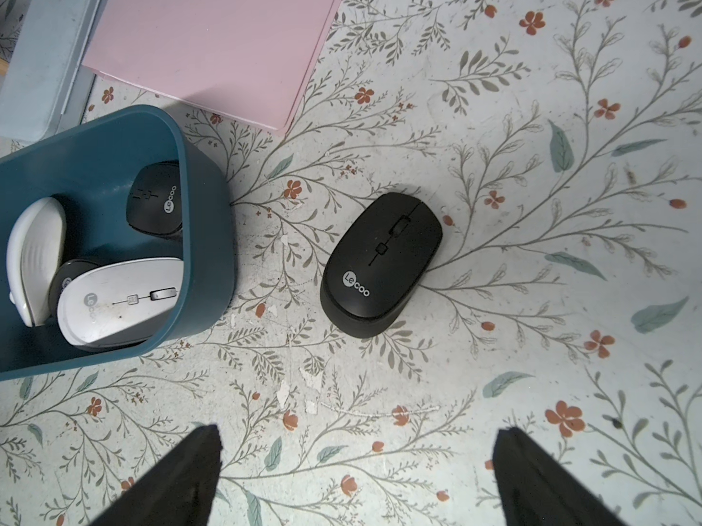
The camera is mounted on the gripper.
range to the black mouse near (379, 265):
20.5 cm.
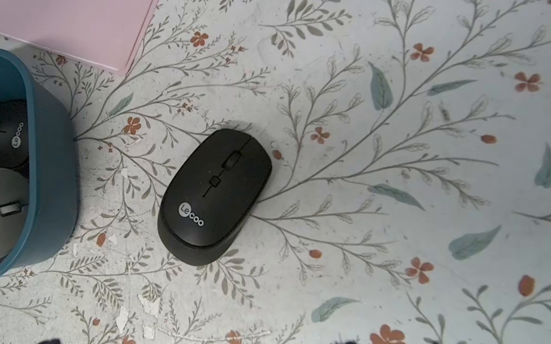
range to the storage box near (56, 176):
20.3 cm.
